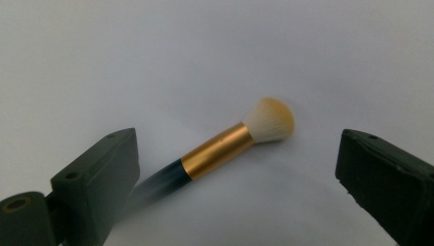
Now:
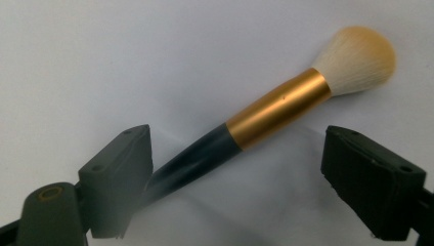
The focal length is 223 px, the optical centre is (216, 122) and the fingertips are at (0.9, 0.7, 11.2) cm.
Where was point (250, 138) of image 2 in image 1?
[198, 170]
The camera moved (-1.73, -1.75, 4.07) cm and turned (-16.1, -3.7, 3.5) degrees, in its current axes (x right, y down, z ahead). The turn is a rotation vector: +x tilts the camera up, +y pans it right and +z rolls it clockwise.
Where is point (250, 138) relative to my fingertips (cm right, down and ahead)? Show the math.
In image 1: (198, 170)
Lens distortion: small
Corrected for the turn = (198, 170) rotated by (16.1, 3.7, -3.5) degrees = (214, 107)
Shift in x = 214 - 250 = -36 px
Pixels from centre = 214 - 216 = -2 px
Depth = (focal length * move right - pixels from centre * move ahead) / shift = (223 * (-1.73) - (-2) * 4.07) / (-36) = (-385.79 - (-8.14)) / (-36) = -377.65 / (-36) = 10.5 cm
Right of the camera = (x - centre x) * depth / focal length = (250 - 216) * 10.5 / 223 = 1.6 cm
Down from the camera = (y - centre y) * depth / focal length = (138 - 122) * 10.5 / 223 = 0.8 cm
From the fingertips = (right, down, depth) - fingertips = (1.6, 0.8, 10.5) - (0.9, 0.7, 11.2) = (0.7, 0.1, -0.7) cm
Between the fingers? yes
